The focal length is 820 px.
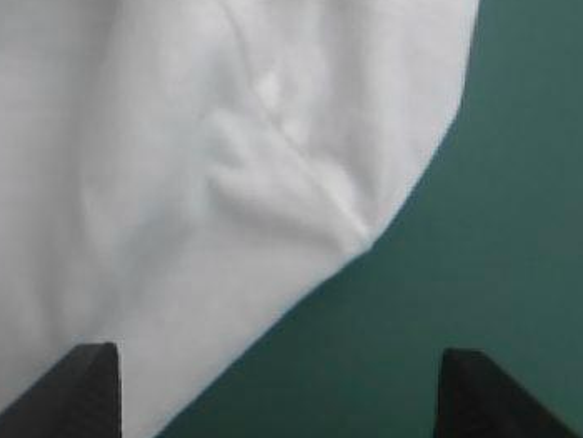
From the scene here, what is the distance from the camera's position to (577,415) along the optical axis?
183 millimetres

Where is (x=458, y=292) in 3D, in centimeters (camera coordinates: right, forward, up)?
(3.5, 17.3, -1.5)

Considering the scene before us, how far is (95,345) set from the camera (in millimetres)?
117

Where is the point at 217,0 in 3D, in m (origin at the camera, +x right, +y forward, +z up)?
(-0.014, 0.151, 0.040)

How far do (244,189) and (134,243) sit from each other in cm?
2.4

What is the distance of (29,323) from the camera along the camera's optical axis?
157 mm

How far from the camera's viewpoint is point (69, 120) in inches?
5.99

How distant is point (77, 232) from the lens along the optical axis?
0.156m

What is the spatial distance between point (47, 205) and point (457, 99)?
0.083m

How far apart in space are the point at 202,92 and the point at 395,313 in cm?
6.1

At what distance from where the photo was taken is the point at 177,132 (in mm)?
154

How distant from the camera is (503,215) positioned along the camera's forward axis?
171 mm

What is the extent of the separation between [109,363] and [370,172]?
0.231ft

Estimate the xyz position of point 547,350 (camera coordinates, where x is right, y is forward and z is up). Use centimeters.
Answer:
(5.4, 17.9, -2.8)

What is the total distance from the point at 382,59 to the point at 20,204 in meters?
0.074

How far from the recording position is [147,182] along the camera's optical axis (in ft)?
0.511

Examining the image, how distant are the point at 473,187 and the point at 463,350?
5.7 centimetres

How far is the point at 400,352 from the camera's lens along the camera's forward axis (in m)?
0.173
